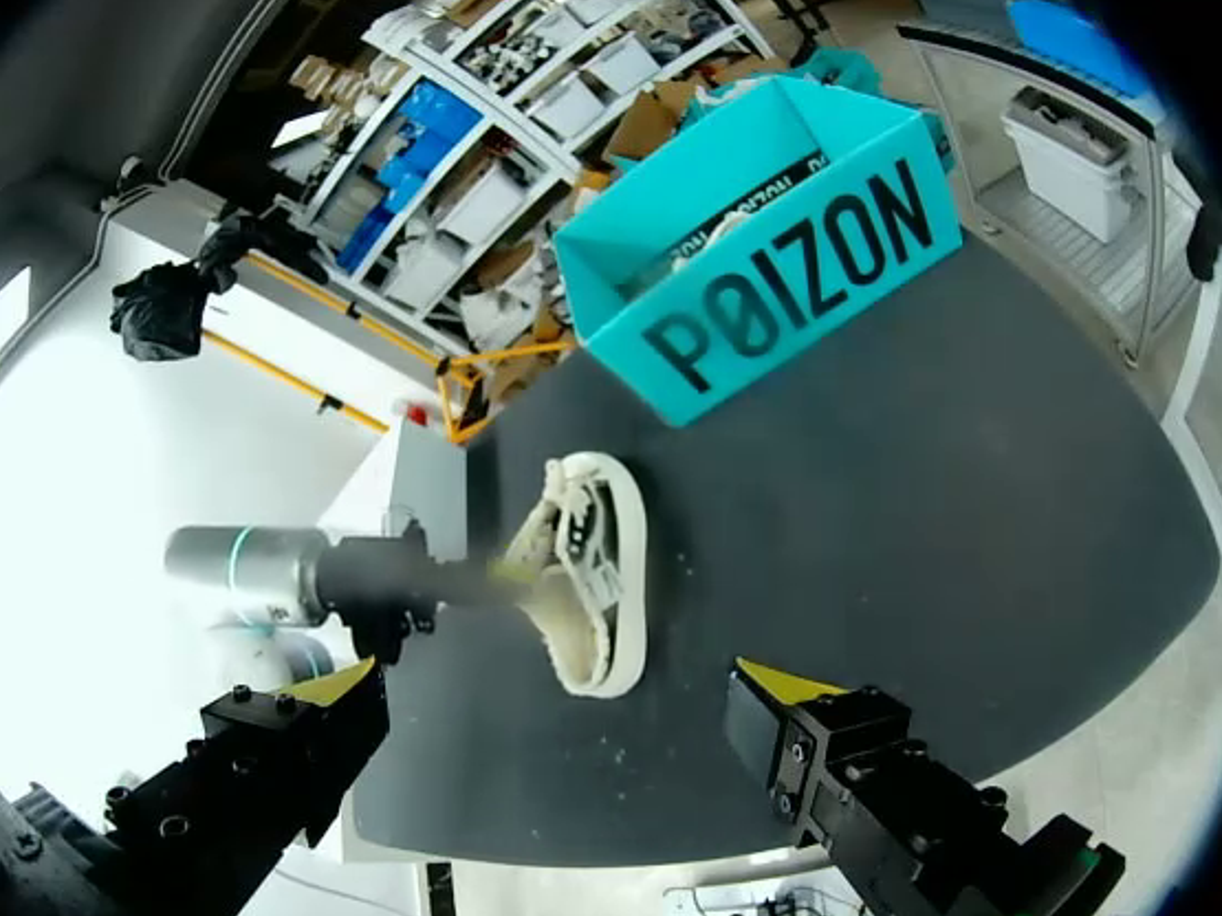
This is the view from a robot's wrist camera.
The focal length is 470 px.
* **the shoe located at 580,547 real width:** 13.0 centimetres
* **est. distance the teal shoebox located at 833,170 to the shoe located at 580,547:** 39.4 centimetres
